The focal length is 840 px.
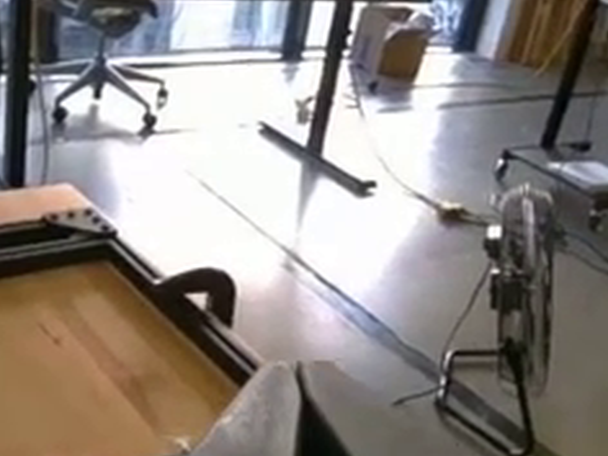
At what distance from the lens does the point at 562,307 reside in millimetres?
2878

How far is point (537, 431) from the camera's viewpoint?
221.2 centimetres

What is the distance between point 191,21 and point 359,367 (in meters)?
2.661

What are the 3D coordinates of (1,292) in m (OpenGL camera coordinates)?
(-0.290, -0.062, -0.774)

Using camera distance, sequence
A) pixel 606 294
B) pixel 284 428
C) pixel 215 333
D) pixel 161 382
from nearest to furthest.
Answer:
pixel 284 428, pixel 161 382, pixel 215 333, pixel 606 294

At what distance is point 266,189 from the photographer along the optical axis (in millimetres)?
3287

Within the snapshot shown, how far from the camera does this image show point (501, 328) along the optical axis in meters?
2.097

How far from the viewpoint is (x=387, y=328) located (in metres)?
2.536

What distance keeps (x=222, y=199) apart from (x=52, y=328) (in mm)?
2405

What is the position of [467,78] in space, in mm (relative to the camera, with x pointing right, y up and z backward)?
(1014, 938, -5385)

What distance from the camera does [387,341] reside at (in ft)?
8.081

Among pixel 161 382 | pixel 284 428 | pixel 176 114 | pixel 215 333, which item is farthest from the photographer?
pixel 176 114

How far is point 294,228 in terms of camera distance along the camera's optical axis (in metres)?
3.026

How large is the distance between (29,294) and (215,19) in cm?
390.8

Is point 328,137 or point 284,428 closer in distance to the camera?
point 284,428

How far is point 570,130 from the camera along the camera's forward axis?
14.225 ft

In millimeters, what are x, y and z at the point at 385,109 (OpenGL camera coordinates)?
(419, 627, -4503)

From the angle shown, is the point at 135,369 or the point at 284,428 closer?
the point at 284,428

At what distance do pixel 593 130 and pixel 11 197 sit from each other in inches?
154.35

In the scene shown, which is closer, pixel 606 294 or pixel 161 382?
pixel 161 382

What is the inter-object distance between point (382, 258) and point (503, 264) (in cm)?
84.9

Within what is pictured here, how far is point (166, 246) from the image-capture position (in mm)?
2724

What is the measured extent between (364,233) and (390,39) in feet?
6.767
